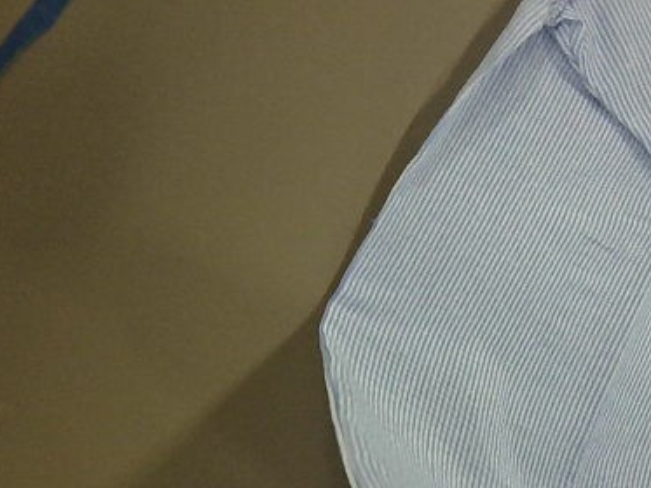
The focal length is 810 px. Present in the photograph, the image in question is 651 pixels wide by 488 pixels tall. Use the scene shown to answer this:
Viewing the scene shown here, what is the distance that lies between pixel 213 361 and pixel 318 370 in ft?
0.137

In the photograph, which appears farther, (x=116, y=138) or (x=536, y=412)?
(x=536, y=412)

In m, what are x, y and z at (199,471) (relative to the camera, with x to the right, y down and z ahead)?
(-0.048, 0.087, 0.307)

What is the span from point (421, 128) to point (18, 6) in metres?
0.160

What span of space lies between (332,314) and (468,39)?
0.136 m

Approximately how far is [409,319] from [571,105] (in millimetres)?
127

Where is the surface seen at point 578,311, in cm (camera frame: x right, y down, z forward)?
(11.2, 3.0, 35.2)

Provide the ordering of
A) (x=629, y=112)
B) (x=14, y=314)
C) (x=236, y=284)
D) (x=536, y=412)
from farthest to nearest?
(x=629, y=112) → (x=536, y=412) → (x=236, y=284) → (x=14, y=314)

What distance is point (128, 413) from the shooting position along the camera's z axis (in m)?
0.302

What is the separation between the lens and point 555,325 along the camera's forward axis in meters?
0.348

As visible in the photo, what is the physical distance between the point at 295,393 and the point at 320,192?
0.081 meters

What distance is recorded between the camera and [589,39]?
1.231ft

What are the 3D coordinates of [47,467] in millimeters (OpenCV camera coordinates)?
(-100, 81, 293)

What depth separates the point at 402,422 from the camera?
12.56 inches

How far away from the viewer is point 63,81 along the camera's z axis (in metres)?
0.312

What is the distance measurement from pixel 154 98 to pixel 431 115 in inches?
4.49

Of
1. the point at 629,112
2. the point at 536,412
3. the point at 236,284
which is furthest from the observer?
the point at 629,112

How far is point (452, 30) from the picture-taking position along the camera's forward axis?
1.171 ft

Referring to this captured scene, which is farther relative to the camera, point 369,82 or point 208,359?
point 369,82

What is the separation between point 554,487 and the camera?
0.337 metres

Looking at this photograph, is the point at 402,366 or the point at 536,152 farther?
the point at 536,152

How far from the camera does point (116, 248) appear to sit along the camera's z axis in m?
0.309

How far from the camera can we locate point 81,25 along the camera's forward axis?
0.315 metres
